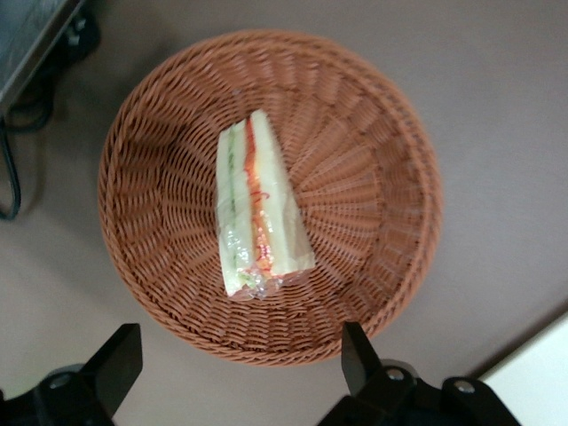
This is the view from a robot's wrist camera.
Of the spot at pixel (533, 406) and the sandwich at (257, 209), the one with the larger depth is the spot at pixel (533, 406).
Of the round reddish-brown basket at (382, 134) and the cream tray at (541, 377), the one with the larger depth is the cream tray.
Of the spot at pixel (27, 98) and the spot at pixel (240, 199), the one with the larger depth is the spot at pixel (27, 98).
